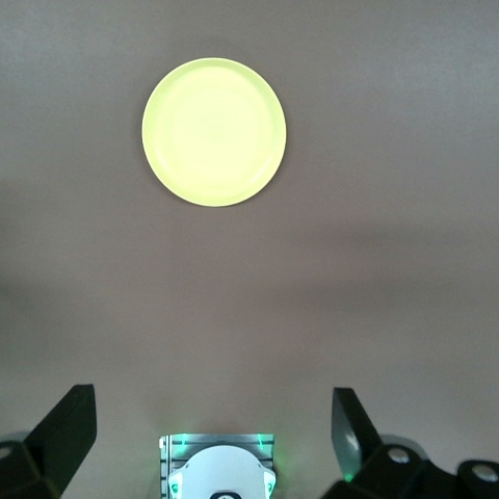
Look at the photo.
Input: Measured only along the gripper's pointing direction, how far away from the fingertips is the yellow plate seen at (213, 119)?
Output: 38.2 centimetres
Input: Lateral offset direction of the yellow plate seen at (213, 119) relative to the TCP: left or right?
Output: left
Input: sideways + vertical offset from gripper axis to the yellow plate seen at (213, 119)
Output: 2.6 centimetres left; 18.8 centimetres up
